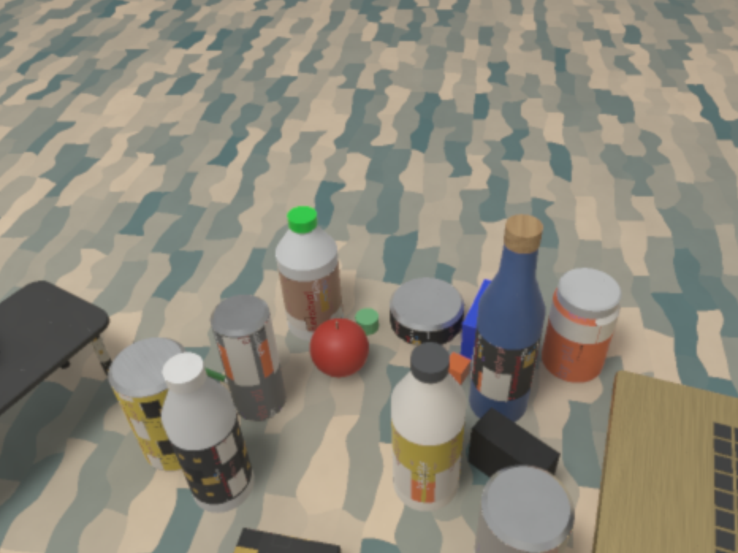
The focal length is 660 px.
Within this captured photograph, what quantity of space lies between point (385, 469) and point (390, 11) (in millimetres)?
1147

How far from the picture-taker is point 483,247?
33.78 inches

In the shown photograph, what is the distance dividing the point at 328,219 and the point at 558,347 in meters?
0.384

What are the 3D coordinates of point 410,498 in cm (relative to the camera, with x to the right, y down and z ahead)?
(3.8, 19.6, 58.7)

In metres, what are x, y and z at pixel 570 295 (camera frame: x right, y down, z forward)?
(0.196, 0.018, 0.628)

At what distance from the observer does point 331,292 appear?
2.346 feet

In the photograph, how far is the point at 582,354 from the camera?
65.3cm

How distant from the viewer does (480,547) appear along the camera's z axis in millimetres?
491

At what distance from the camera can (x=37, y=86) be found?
4.081 feet

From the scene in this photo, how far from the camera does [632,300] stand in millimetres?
777

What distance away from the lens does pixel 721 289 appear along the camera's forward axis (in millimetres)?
784

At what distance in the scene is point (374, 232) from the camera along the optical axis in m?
0.891

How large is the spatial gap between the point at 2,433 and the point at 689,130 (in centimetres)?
104.8
